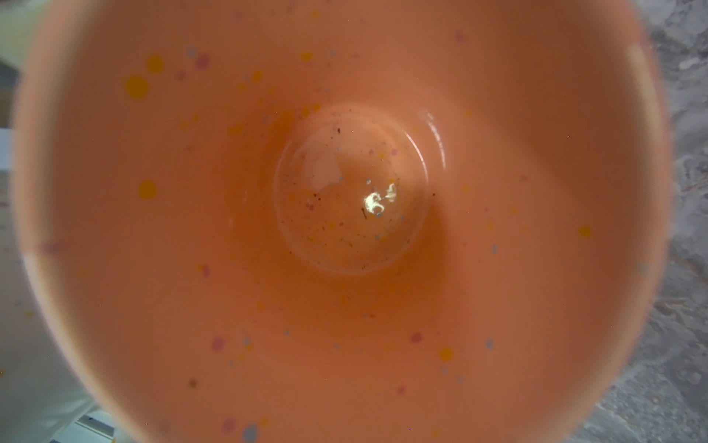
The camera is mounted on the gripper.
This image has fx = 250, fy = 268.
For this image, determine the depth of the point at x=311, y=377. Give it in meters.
0.08

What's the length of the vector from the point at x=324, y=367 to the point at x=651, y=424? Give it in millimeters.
186

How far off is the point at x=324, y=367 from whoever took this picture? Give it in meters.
0.08

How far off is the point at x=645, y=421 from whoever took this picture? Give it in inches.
5

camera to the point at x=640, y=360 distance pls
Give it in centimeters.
13

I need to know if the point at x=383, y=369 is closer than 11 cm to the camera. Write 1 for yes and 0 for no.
1

